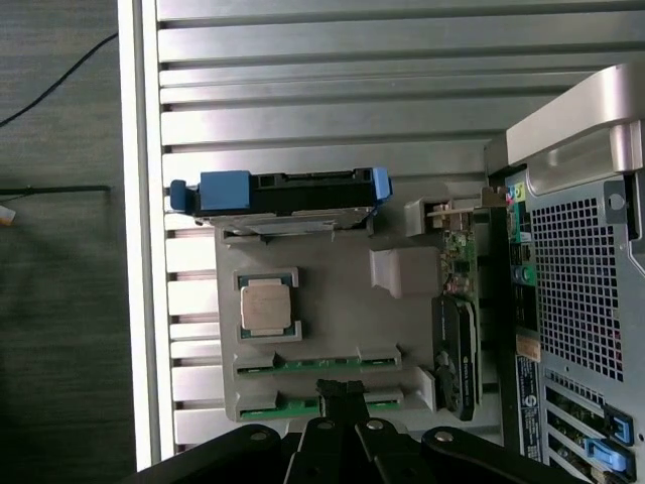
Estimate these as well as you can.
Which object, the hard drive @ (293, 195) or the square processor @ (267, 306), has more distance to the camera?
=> The square processor.
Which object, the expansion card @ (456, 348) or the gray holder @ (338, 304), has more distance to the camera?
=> The gray holder.
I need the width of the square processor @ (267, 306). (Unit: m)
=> Approximately 0.044 meters.
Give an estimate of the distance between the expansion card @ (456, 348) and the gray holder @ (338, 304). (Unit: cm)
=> Approximately 11.1 centimeters.
